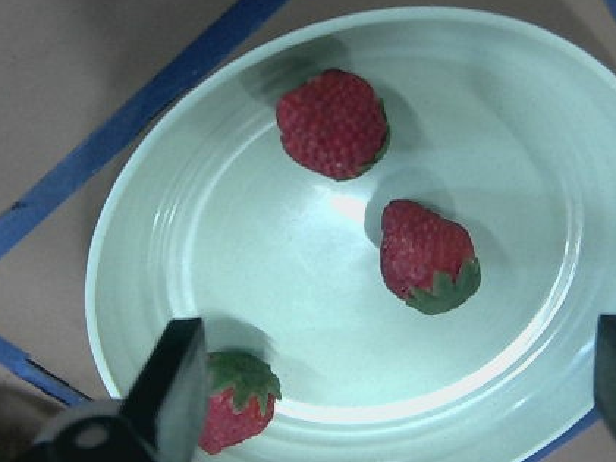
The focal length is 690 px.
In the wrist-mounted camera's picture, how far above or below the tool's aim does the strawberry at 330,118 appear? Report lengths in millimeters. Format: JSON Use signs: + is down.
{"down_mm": -44}
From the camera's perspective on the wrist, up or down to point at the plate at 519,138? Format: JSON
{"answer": "up"}
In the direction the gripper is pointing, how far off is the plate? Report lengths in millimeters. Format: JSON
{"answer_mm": 77}
